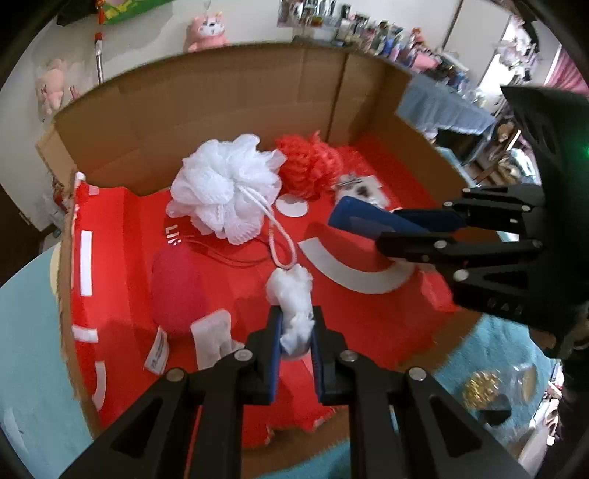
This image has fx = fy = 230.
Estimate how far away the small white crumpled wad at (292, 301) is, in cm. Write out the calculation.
Physical size ≈ 4.6 cm
Edges: (285, 269), (305, 354)
Apparent size = √((305 − 285)² + (354 − 269)²) = 87 px
Distance from the camera = focal length × physical size / apparent size = 230 × 4.6 / 87 = 12.2 cm
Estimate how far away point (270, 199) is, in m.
0.179
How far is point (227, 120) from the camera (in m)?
0.182
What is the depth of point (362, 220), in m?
0.159
